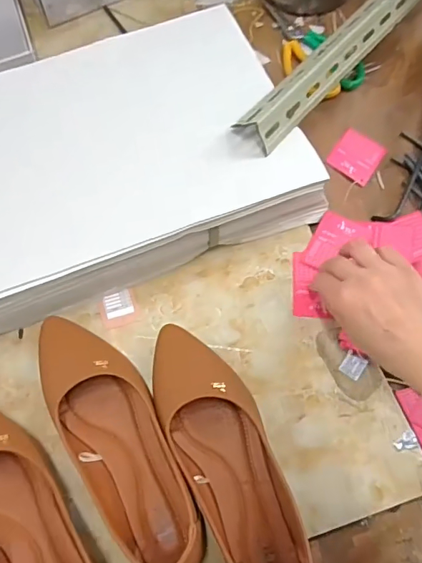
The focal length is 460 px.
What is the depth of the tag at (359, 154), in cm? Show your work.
Opposite edges: (335, 143), (377, 170)
Actual size ≈ 6.0 cm
Size in pixels = √((377 - 335)² + (170 - 143)²) = 50 px
Distance = focal length · actual size / size in pixels = 460 · 6.0 / 50 = 55.2 cm
